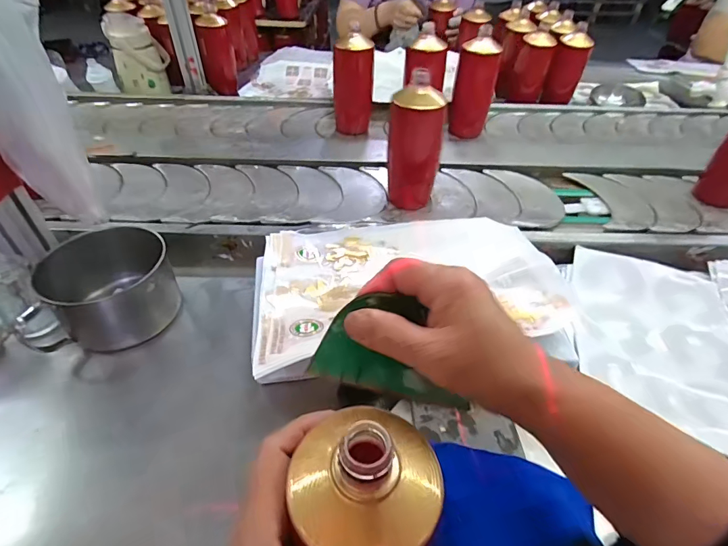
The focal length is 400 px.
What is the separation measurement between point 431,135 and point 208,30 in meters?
0.730

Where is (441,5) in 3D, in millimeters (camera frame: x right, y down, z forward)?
(217, -755, 1132)

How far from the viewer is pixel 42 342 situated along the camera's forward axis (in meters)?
0.475

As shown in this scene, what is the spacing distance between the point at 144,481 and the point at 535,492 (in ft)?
1.442

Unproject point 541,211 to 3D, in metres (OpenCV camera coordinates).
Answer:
(0.298, -0.104, 0.673)

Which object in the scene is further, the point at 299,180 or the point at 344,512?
the point at 299,180

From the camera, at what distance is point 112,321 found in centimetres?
46.7

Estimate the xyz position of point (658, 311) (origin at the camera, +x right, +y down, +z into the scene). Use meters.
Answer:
(0.389, 0.051, 0.531)

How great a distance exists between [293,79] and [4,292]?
914 mm

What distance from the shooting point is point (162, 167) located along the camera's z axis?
728 mm

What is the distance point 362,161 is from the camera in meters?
0.757

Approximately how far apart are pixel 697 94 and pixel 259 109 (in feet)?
4.330

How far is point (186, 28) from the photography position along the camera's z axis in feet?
3.055

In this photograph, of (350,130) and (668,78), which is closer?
(350,130)

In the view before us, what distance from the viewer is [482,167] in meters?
0.773

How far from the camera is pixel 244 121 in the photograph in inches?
35.33

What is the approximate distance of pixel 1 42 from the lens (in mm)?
320

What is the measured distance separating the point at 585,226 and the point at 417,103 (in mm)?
343

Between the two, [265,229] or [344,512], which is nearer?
[344,512]

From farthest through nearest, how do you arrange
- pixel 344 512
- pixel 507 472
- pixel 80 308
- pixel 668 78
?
pixel 668 78 > pixel 80 308 > pixel 507 472 > pixel 344 512

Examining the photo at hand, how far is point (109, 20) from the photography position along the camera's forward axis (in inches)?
36.34

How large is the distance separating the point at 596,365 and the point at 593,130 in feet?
2.341

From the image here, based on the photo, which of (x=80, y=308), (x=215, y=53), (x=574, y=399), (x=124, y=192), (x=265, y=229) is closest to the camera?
(x=574, y=399)
